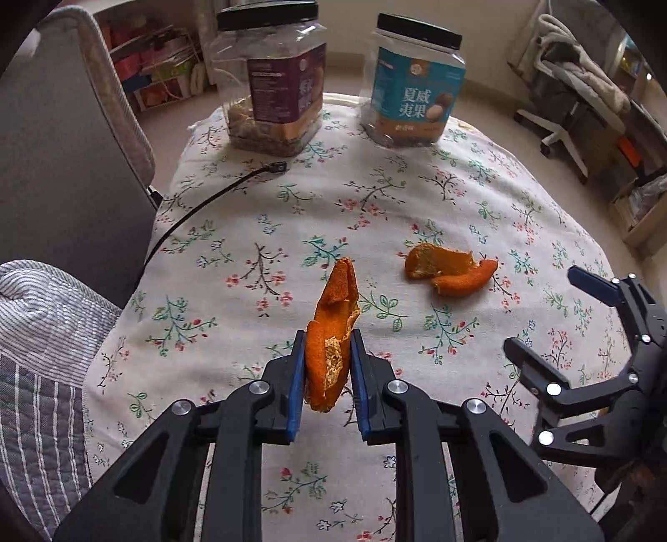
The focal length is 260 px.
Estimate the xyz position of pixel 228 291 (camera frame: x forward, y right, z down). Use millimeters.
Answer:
(184, -75, 11)

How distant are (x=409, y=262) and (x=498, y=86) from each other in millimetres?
1701

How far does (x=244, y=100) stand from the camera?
0.196m

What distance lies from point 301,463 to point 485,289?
7.79 inches

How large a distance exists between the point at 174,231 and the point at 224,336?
11.2 cm

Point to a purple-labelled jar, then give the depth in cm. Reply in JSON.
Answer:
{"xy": [275, 84], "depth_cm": 17.2}

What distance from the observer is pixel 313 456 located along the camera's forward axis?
13.5cm

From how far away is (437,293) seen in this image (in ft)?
0.618

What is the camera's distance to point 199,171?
241 mm

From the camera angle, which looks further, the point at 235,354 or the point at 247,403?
the point at 235,354

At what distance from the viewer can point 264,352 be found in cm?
16.7

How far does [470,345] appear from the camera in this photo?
0.567ft

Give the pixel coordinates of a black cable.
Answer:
(209,200)

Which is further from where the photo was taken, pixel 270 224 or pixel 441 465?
pixel 270 224

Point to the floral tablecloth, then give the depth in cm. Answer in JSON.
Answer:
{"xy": [292, 217], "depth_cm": 21.7}

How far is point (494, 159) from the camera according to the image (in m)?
0.286

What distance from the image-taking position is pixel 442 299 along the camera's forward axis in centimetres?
18.7

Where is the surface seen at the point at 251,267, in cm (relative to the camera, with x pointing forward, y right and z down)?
(19.5, -6.0, -0.7)

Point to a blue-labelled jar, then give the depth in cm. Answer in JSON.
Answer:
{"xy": [413, 84], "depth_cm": 19.4}

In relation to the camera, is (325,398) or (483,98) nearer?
(325,398)

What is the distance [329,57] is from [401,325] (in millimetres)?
1489
